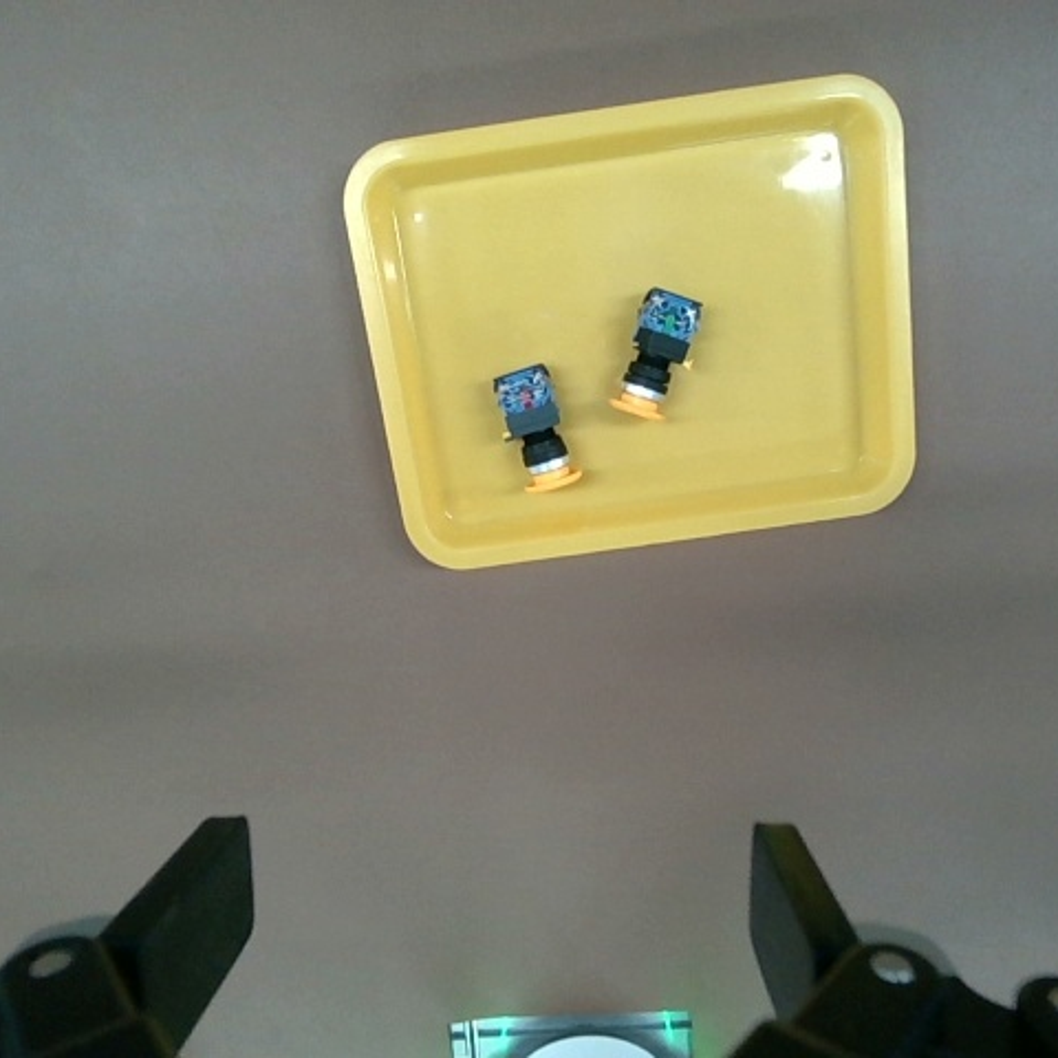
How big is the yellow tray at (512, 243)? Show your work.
Actual span ≈ 33.1 cm
Edge pixels: (373, 362), (906, 286)
Span in pixels = √((906 - 373)² + (362 - 286)²) = 538 px
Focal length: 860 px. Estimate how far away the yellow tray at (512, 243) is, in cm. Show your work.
Distance from the camera = focal length × actual span / span in pixels = 860 × 33.1 / 538 = 52.9 cm
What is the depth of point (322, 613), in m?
0.593
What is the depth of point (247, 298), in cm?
54.1
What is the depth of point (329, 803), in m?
0.629
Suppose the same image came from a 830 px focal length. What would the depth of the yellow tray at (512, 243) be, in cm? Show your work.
Distance from the camera = focal length × actual span / span in pixels = 830 × 33.1 / 538 = 51.1 cm
